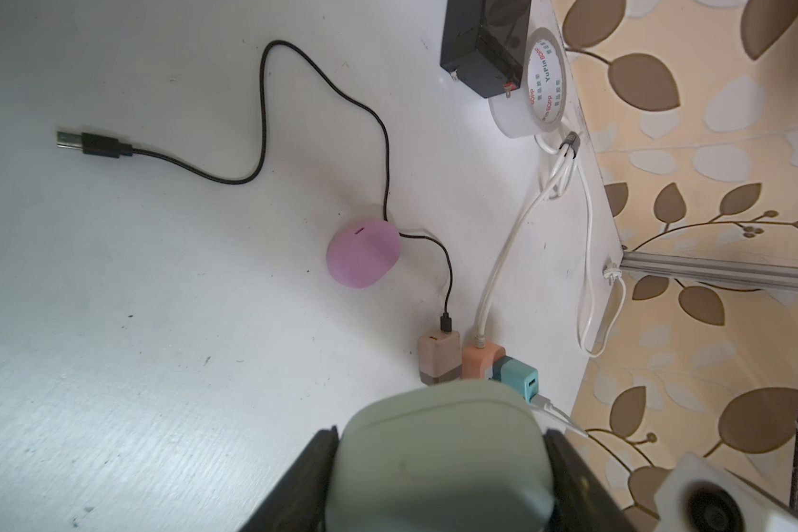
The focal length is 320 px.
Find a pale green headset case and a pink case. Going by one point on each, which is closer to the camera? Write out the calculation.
Pale green headset case: at (441, 471), depth ≈ 7.0 cm
Pink case: at (364, 253), depth ≈ 23.5 cm
Comparison: 7.0 < 23.5
Closer to the camera: pale green headset case
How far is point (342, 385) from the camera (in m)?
0.27
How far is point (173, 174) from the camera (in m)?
0.18
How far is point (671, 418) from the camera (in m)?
0.61
